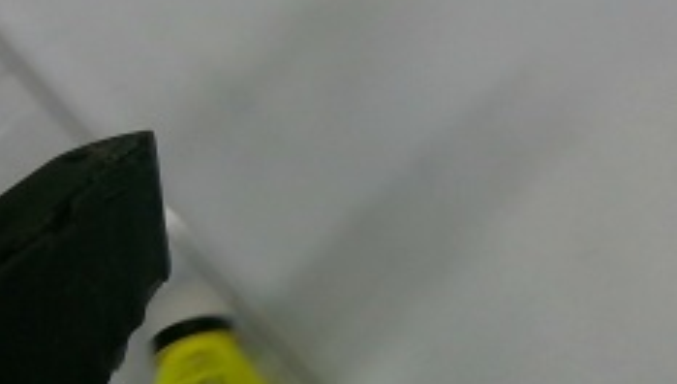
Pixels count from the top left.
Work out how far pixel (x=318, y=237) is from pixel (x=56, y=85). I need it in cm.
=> Approx. 12.1 centimetres
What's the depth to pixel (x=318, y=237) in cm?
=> Approx. 24.3 centimetres
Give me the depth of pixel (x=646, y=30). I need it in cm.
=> Approx. 25.5 centimetres
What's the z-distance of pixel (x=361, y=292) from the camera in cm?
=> Approx. 23.8 centimetres
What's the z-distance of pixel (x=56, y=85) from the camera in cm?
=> Approx. 26.2 centimetres
